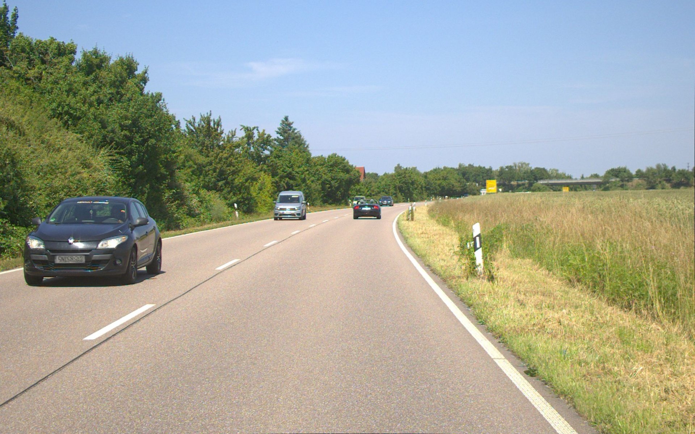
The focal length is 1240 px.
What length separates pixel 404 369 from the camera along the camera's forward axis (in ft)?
35.0

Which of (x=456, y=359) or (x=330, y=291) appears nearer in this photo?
(x=456, y=359)

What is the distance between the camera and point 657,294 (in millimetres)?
15283

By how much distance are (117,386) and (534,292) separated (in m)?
9.83

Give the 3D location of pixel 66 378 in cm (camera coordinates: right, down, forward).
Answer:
(-228, 135, 1015)

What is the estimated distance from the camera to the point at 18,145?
125ft

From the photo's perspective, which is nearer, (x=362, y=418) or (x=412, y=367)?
(x=362, y=418)

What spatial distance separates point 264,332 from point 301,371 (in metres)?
2.93

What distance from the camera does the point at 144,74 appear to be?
58474 millimetres

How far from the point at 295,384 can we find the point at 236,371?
86 centimetres

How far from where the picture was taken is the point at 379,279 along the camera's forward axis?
845 inches

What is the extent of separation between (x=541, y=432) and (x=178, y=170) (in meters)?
57.3

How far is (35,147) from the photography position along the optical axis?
1659 inches

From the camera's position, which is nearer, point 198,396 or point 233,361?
point 198,396

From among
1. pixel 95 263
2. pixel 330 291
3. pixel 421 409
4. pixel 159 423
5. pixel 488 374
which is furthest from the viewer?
pixel 95 263

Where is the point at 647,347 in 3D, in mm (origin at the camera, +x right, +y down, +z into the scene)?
(2851, 1270, 11719)

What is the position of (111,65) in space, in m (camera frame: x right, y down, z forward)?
(-10.88, -6.82, 57.81)

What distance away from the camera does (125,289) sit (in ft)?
63.1

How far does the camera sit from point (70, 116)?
50.5 m

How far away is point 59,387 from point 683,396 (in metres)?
4.71

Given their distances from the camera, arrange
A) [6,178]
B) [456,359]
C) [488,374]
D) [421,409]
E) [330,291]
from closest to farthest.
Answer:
1. [421,409]
2. [488,374]
3. [456,359]
4. [330,291]
5. [6,178]

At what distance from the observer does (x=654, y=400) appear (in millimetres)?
8792

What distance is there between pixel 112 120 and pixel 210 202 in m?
17.1
